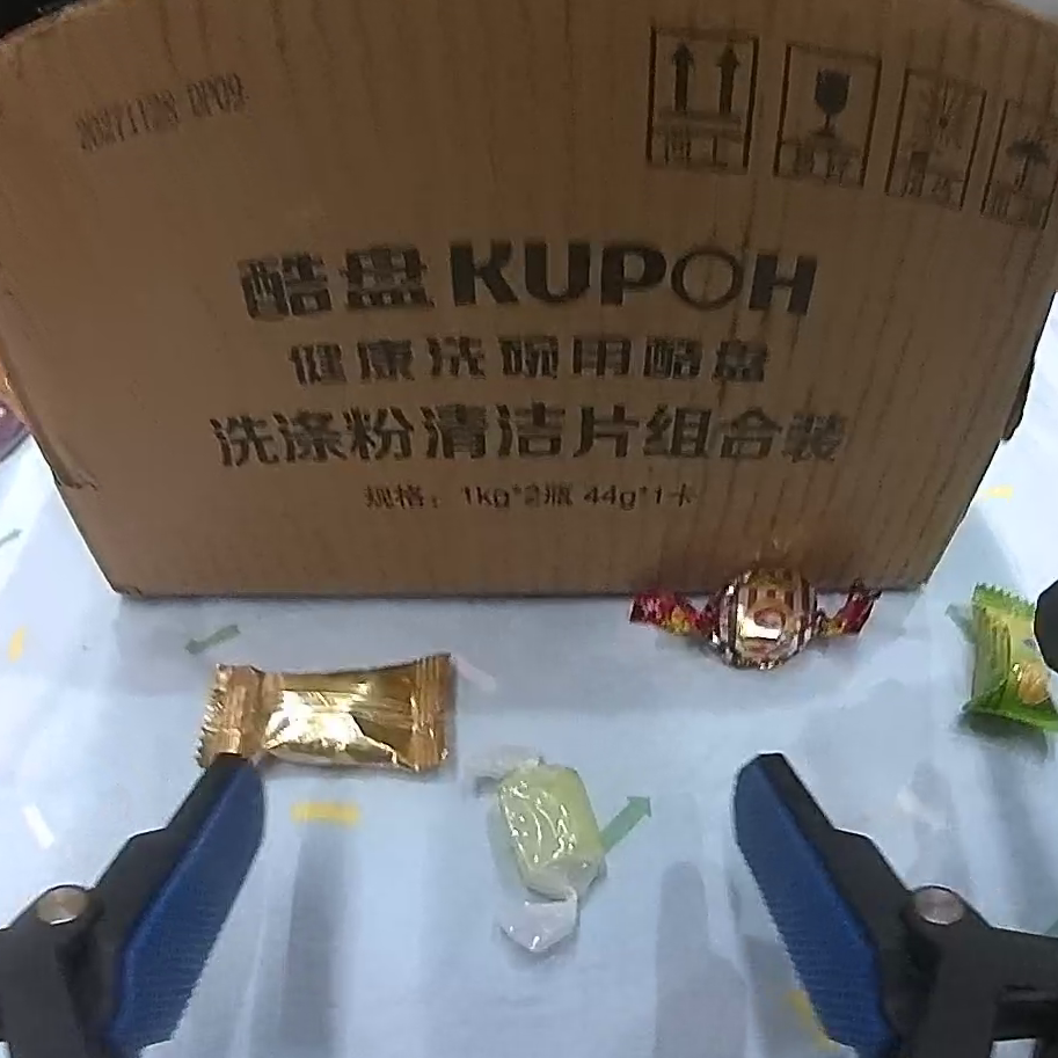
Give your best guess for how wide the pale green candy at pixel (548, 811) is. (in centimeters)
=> About 1.7 cm, judging by the image.
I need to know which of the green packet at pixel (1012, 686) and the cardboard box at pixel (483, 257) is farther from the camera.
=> The green packet is the farther one.
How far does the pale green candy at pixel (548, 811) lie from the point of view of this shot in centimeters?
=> Maybe 13.5 cm.
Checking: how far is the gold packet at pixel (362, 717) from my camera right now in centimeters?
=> The gold packet at pixel (362, 717) sits about 15.4 cm away.
